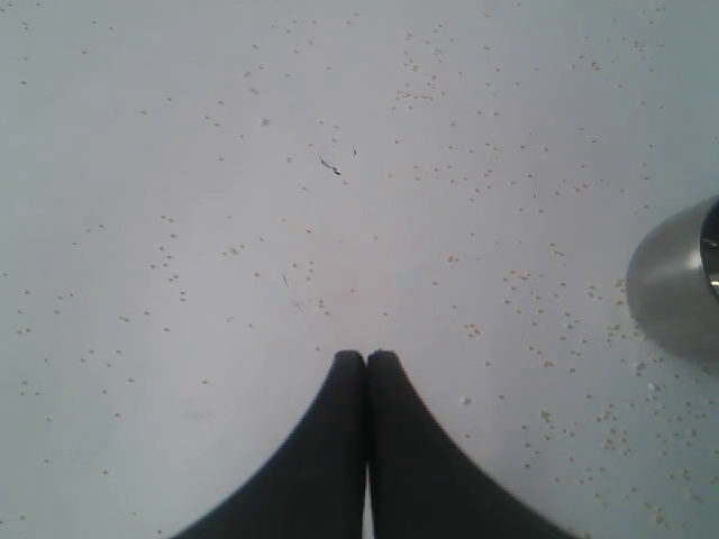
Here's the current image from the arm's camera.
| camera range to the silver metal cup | 23.5 centimeters |
